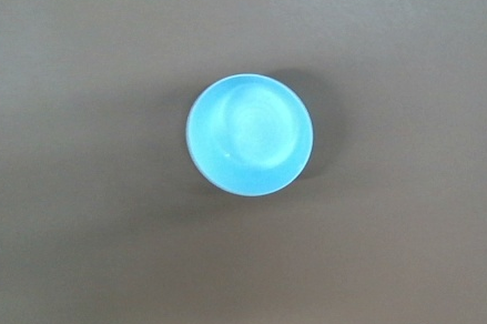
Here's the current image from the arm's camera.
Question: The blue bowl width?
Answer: around 123 mm

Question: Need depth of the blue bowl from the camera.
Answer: around 456 mm

